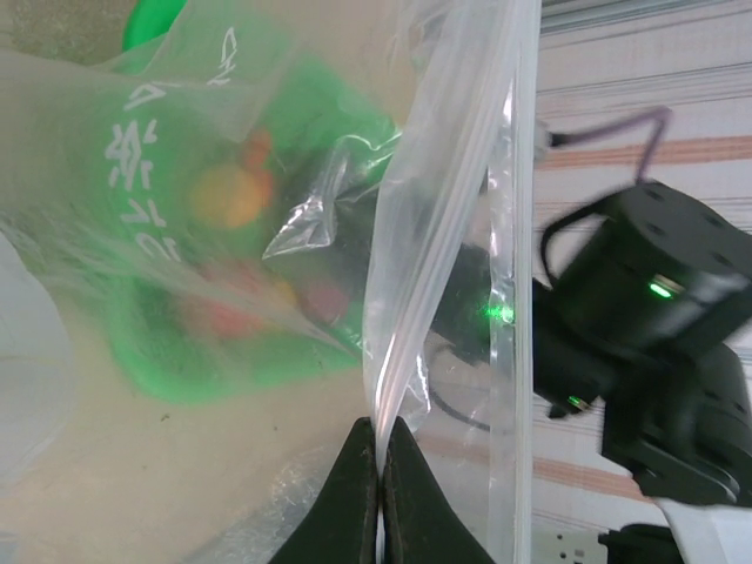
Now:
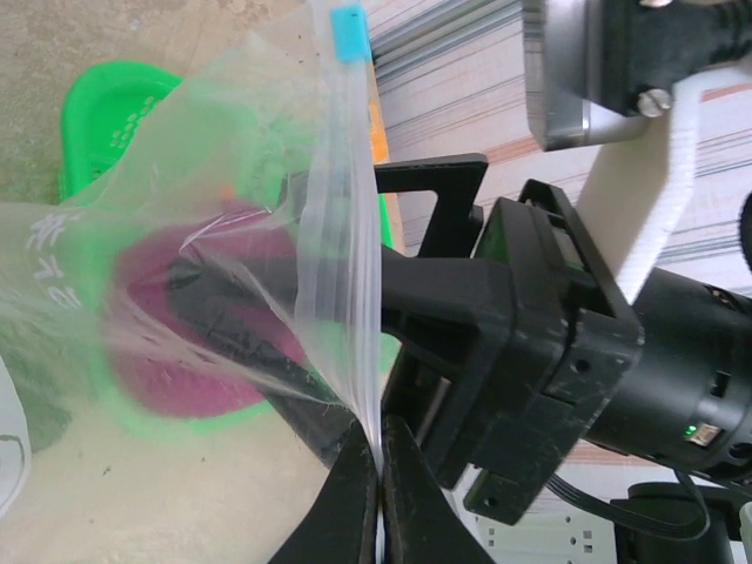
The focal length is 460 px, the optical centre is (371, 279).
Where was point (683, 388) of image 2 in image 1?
out of view
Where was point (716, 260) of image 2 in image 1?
hidden
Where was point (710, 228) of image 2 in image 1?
hidden
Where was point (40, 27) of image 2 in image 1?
out of view
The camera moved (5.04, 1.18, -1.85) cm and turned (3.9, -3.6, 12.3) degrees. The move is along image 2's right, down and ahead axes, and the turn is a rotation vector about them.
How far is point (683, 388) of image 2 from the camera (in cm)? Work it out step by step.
Match in image 1: out of view, so can't triangulate
Depth ≈ 11.6 cm
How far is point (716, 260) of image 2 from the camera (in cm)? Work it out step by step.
Match in image 1: hidden, so can't triangulate
Depth ≈ 65.4 cm
